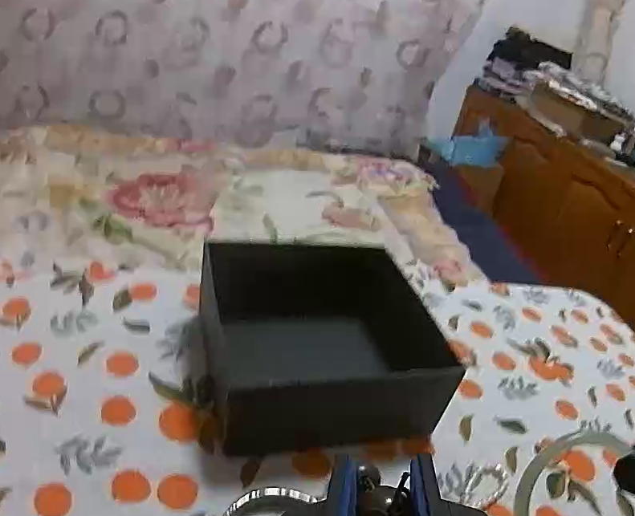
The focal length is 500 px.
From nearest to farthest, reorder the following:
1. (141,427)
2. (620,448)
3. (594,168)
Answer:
(141,427) < (620,448) < (594,168)

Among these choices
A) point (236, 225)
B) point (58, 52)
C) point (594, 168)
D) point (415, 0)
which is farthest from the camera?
point (415, 0)

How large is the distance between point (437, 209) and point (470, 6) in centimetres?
125.4

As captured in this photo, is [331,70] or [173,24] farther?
[331,70]

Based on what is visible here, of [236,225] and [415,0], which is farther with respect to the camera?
[415,0]

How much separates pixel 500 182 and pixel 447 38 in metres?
0.71

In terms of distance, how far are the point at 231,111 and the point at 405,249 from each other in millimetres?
1268

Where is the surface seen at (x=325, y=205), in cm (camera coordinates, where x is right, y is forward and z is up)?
(1.8, 121.6, 13.1)

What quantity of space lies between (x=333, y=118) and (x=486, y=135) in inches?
26.50

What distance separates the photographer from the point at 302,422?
0.24m

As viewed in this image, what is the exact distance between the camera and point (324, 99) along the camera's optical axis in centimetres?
210.9

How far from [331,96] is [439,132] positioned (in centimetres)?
58.7

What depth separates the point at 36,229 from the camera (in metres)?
0.86

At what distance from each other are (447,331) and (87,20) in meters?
1.93

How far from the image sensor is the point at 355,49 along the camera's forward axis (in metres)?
2.01

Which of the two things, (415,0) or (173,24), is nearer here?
(173,24)

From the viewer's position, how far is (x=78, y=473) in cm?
21.1

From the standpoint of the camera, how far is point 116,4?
165.6 centimetres

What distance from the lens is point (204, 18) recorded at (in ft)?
5.88

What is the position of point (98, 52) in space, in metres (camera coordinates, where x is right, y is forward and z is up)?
(-0.891, 1.736, 0.852)

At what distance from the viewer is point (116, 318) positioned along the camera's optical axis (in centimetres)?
31.5

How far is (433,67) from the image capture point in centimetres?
209.2

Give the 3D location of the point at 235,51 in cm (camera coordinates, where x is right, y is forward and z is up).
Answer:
(-35.3, 190.8, 86.0)
